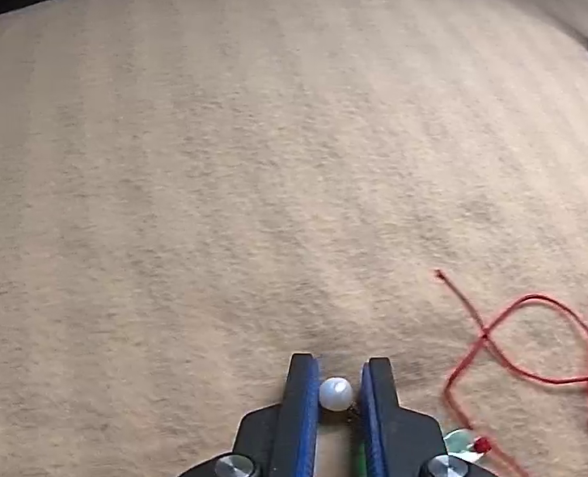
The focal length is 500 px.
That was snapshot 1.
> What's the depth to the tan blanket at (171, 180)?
15 centimeters.
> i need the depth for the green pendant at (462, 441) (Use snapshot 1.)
11 centimeters.
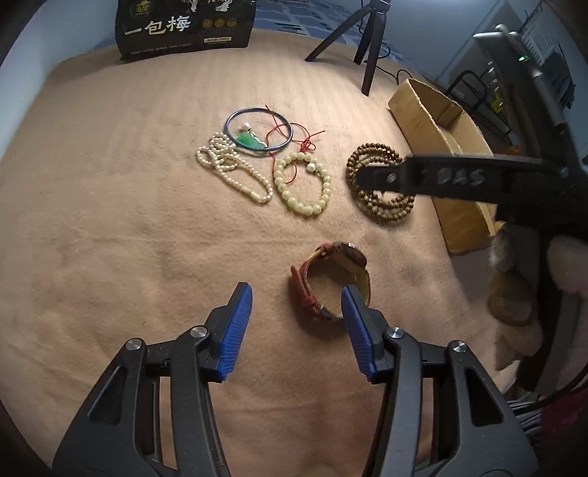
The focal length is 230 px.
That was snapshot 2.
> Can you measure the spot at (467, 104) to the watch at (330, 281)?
roughly 256 centimeters
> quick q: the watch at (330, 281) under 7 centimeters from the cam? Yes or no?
no
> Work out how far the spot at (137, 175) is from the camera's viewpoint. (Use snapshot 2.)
Roughly 16 centimeters from the viewpoint.
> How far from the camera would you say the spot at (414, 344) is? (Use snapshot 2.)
Around 7 centimeters.
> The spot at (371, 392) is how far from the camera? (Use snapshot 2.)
Roughly 15 centimeters from the viewpoint.
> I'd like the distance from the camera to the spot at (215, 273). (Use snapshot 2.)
The spot at (215, 273) sits about 15 centimeters away.
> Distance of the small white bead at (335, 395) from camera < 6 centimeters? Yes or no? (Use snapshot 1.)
no
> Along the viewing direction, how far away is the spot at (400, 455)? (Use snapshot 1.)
8 centimeters.
